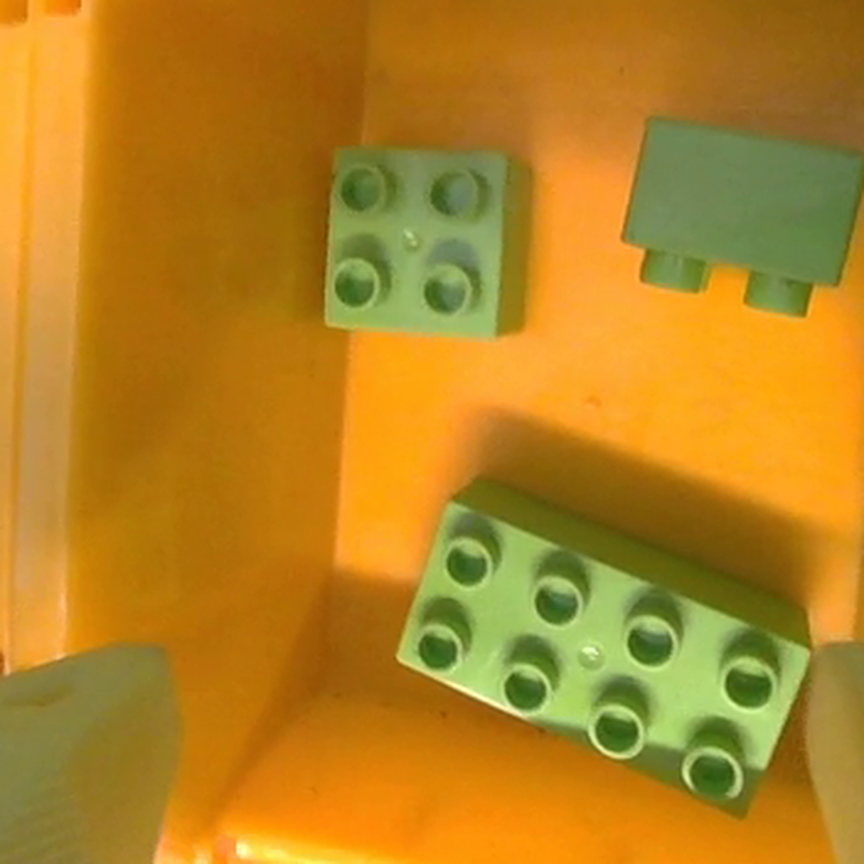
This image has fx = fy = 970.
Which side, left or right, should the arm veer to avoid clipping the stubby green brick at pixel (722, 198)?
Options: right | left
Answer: left
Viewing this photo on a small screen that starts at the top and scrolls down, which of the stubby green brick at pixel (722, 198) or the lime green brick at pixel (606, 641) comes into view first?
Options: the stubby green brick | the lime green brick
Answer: the stubby green brick
